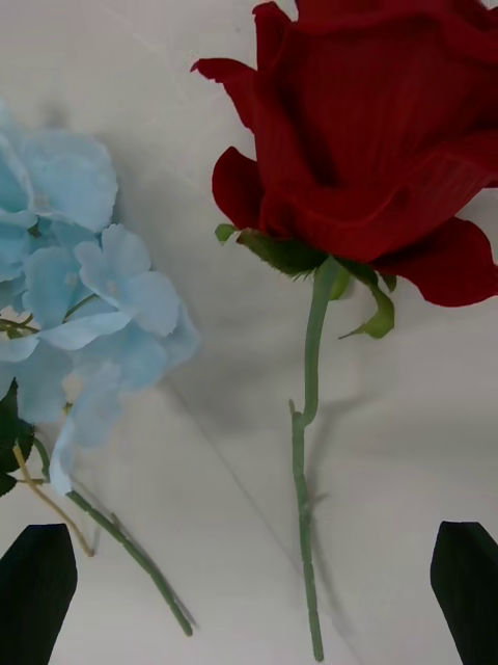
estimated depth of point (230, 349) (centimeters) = 18.5
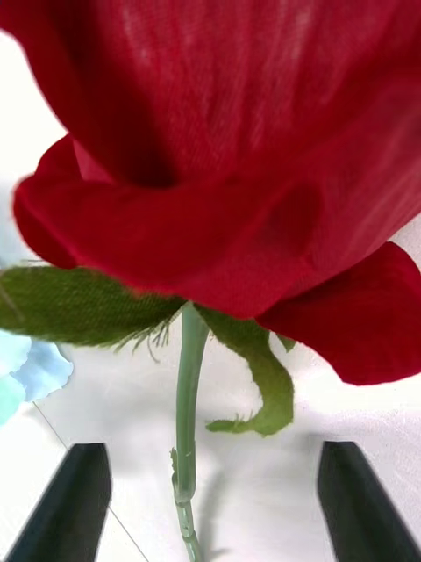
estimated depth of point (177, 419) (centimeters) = 12.3
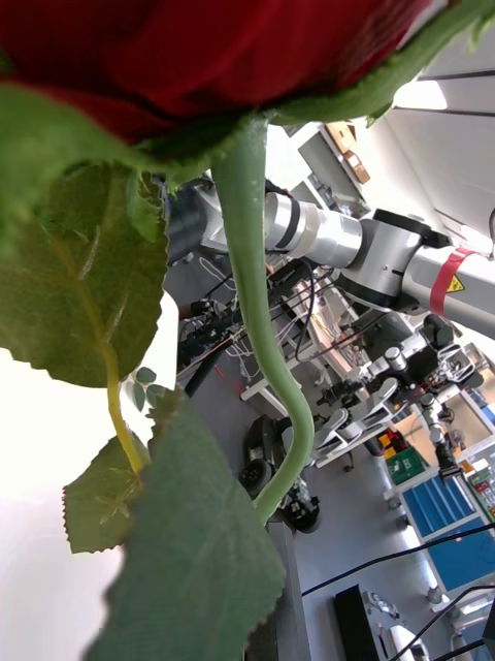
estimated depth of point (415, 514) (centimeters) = 413.3
